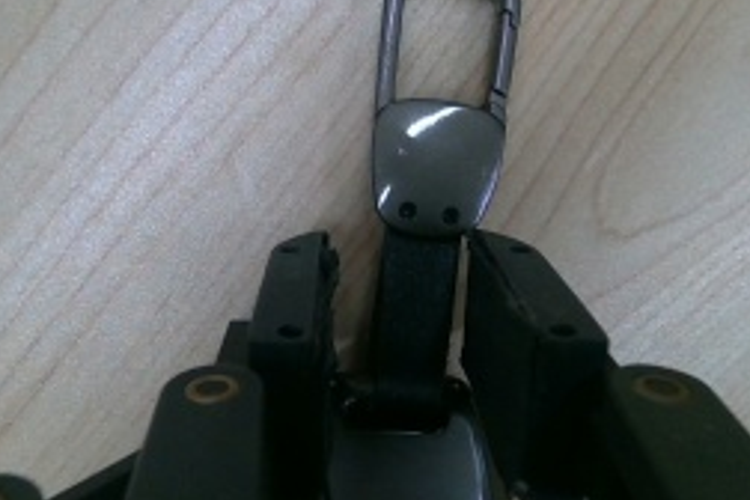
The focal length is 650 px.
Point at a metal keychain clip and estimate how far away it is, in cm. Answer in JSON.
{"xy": [436, 138], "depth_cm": 8.8}
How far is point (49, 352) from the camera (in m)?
0.117
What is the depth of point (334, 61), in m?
0.107
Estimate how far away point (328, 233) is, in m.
0.110
